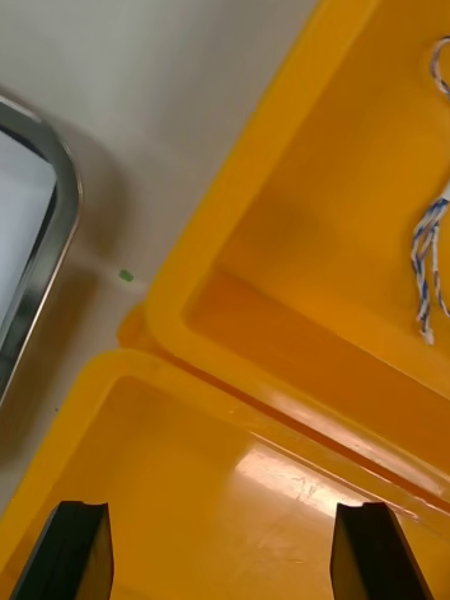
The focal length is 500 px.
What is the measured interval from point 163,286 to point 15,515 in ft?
0.55

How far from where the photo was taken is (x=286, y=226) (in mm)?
258

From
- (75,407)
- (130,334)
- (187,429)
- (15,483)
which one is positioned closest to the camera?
(75,407)

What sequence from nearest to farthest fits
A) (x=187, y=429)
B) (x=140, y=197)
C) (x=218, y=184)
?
(x=218, y=184) < (x=140, y=197) < (x=187, y=429)

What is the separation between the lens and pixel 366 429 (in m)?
0.23

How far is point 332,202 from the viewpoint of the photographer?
25.0cm

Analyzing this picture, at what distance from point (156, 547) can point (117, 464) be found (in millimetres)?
82

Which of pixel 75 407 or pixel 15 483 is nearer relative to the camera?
pixel 75 407

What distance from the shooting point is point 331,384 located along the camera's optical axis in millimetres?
243

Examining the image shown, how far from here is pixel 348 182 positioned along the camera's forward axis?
244mm

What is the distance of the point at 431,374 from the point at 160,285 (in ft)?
0.57

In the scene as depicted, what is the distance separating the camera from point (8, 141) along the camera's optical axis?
24.7 centimetres

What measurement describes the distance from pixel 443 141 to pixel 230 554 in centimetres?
31.2

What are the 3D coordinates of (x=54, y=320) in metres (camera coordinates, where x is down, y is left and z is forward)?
(0.012, 0.101, 0.298)

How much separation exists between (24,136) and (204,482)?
244mm

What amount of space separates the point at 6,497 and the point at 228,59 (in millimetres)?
337

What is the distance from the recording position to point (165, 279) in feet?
0.67

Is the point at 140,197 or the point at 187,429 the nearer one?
the point at 140,197

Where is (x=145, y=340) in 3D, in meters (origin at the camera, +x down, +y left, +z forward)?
(0.020, 0.040, 0.257)

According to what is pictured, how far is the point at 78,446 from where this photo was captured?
0.25 meters

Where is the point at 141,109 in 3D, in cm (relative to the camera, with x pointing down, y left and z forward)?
(-9.3, 4.1, 24.0)

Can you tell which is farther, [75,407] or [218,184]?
[75,407]

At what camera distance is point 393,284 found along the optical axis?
266mm
